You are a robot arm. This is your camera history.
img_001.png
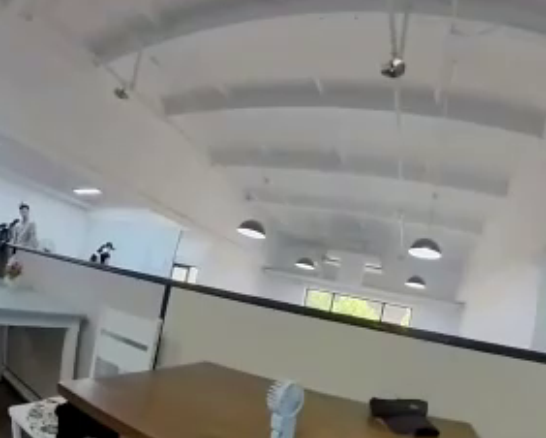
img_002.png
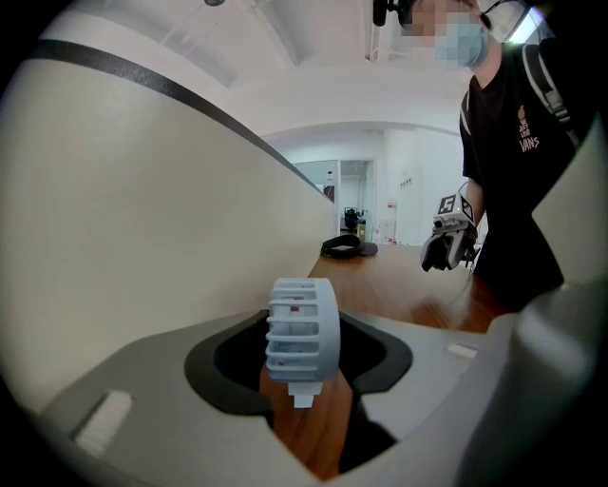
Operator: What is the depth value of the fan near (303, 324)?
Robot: About 0.08 metres.
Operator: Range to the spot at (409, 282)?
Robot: About 0.33 metres.
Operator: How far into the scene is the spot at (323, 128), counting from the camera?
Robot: About 1.87 metres.
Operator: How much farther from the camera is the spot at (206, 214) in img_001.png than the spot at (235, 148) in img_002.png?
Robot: 6.04 metres.
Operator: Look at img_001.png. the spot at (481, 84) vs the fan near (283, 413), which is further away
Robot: The spot at (481, 84).
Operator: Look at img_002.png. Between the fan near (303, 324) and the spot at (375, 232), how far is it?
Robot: About 3.67 metres.
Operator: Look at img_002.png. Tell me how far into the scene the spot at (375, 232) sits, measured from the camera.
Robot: About 3.27 metres.
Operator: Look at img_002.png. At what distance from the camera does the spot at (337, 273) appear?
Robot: About 0.41 metres.
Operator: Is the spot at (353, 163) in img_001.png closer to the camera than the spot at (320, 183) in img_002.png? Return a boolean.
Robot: False
